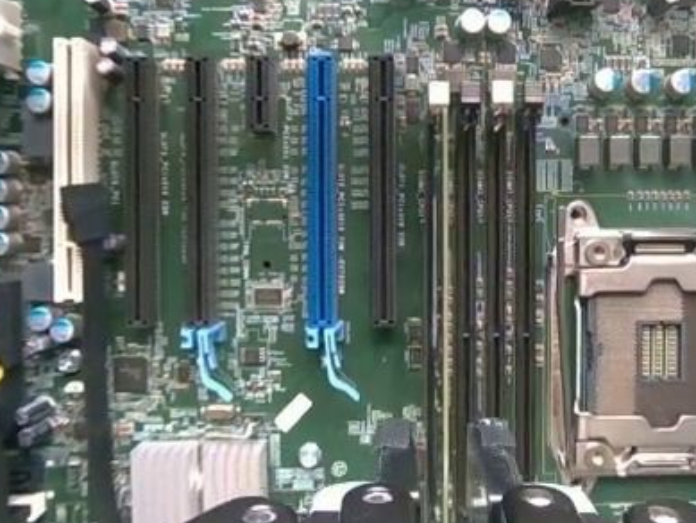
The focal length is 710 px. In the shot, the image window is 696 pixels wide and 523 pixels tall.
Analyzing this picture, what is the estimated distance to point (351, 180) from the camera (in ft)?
0.79

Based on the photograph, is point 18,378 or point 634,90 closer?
point 634,90

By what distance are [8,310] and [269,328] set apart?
8.5 cm

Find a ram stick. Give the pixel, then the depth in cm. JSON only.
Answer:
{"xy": [444, 308], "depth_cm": 23.8}

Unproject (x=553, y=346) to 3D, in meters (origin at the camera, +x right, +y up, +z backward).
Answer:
(0.071, -0.029, -0.241)

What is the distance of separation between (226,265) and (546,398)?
11.9 cm

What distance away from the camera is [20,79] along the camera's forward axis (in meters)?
0.25

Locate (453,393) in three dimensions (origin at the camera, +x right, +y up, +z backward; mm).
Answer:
(36, -45, -242)

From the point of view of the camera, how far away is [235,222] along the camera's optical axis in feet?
0.81

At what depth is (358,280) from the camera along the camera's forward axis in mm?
244

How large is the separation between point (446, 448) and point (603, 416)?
55mm

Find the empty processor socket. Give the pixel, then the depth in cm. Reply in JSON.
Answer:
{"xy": [655, 353], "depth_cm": 23.9}

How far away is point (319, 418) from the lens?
249 millimetres

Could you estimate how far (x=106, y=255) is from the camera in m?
0.24

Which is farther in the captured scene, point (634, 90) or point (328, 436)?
point (328, 436)

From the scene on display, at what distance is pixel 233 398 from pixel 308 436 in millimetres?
29

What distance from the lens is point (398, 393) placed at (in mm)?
246

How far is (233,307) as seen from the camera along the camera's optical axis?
248mm
